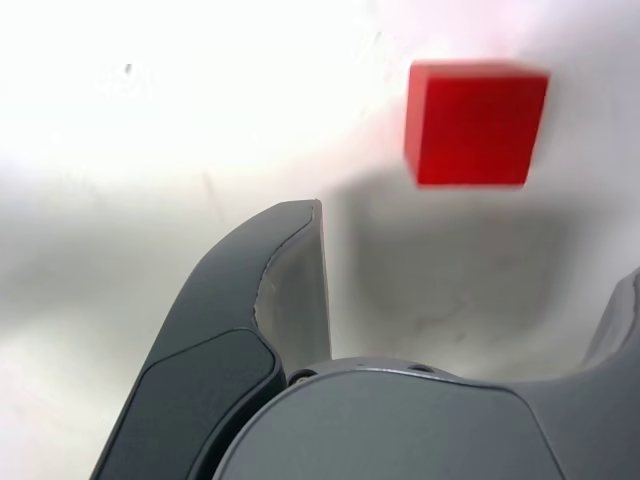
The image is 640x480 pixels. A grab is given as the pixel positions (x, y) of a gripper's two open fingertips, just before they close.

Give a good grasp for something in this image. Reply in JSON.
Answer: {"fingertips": [[404, 181], [524, 36]]}

